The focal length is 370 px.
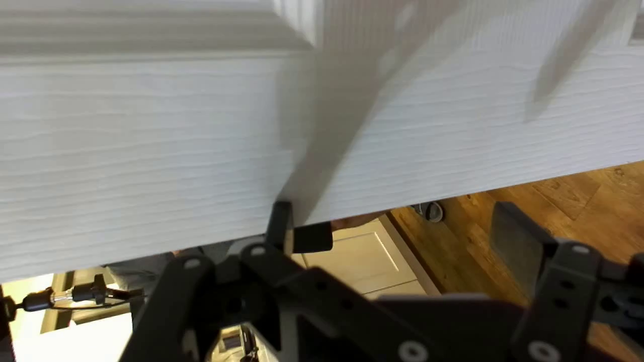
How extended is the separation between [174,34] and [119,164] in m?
0.048

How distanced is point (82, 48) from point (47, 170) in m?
0.043

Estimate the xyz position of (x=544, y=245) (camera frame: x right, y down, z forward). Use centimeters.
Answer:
(7.5, 2.1, 12.5)

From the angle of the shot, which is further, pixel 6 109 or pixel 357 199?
pixel 357 199

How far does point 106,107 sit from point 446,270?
6.279 ft

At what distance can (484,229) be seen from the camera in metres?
1.549

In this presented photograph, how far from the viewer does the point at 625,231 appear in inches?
40.37

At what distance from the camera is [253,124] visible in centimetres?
13.3

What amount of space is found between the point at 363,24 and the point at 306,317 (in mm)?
95

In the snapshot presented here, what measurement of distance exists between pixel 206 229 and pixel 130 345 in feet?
0.242

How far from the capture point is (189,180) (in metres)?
0.137

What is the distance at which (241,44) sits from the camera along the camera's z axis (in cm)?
11.6

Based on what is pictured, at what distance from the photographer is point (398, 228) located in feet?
7.276

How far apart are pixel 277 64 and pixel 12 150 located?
0.085 m

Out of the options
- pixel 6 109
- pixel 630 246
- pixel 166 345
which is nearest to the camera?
pixel 166 345

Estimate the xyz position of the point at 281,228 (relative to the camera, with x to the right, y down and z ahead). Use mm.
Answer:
(-15, 16, 132)

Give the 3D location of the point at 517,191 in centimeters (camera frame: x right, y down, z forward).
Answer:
(70.8, 3.7, 135.1)

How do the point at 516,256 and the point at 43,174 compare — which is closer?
the point at 43,174

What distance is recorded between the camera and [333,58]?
5.04 inches

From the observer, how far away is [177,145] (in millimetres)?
128

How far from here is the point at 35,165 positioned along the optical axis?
0.381 feet

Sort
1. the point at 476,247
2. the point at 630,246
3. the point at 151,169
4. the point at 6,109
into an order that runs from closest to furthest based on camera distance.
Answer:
1. the point at 6,109
2. the point at 151,169
3. the point at 630,246
4. the point at 476,247

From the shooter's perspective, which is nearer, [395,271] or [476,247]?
[476,247]
